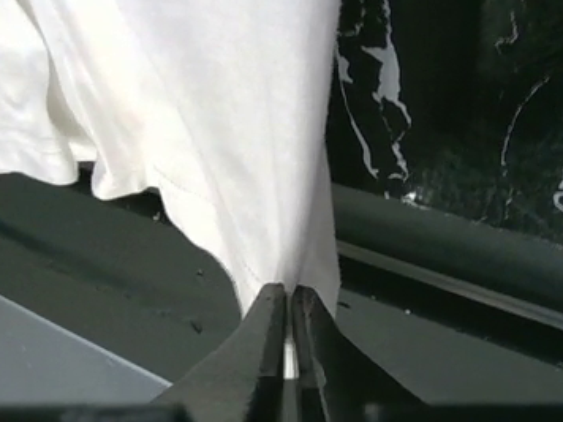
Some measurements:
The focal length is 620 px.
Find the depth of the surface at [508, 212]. 16.0 cm
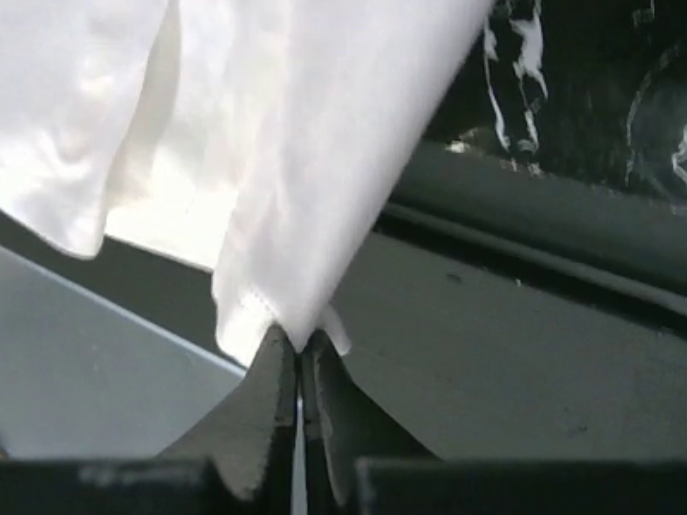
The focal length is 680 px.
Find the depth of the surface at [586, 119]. 20.1 cm
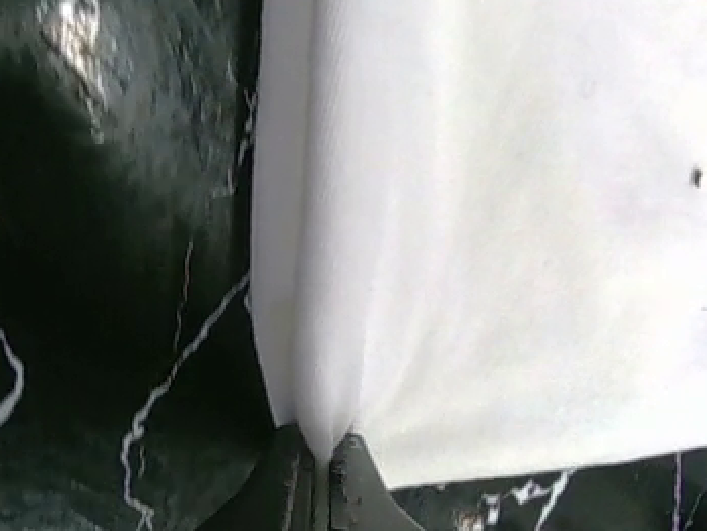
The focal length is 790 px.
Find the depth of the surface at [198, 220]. 12.7 cm
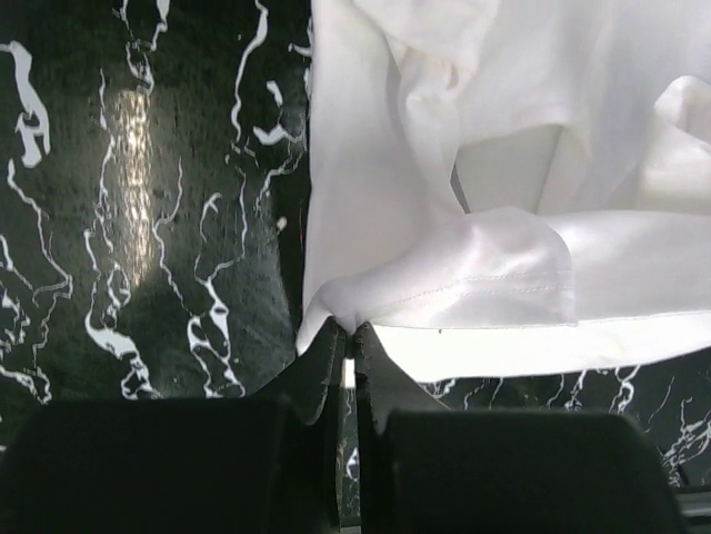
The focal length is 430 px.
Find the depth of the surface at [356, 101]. 22.0 cm
